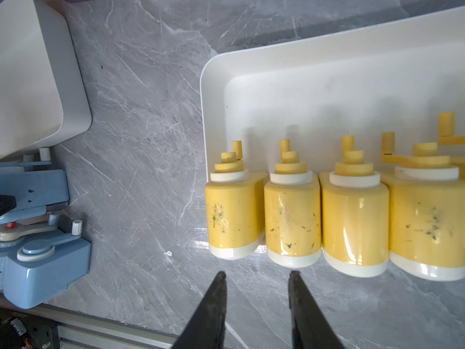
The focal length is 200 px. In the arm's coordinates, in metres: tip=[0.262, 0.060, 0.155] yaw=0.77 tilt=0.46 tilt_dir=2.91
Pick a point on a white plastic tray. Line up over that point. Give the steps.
White plastic tray: at (364, 81)
Spot straight below the gripper: (278, 234)
Error right in the picture: about 0.072 m
Error up in the picture: about 0.128 m
Picture right, in the arm's axes = (cos(yaw), sin(yaw)) = (cos(0.77), sin(0.77)) = (0.718, 0.696)
Picture up, in the arm's axes = (-sin(yaw), cos(yaw)) = (-0.696, 0.718)
Move = error right * picture right + error up * picture up = 0.072 * (0.718, 0.696) + 0.128 * (-0.696, 0.718) = (-0.037, 0.142) m
Goal = tip + move = (0.262, 0.060) + (-0.037, 0.142) = (0.225, 0.202) m
Length of the move = sqrt((-0.037)^2 + 0.142^2) = 0.147 m
Lined up already (within 0.02 m)? 0.147 >= 0.02, so no
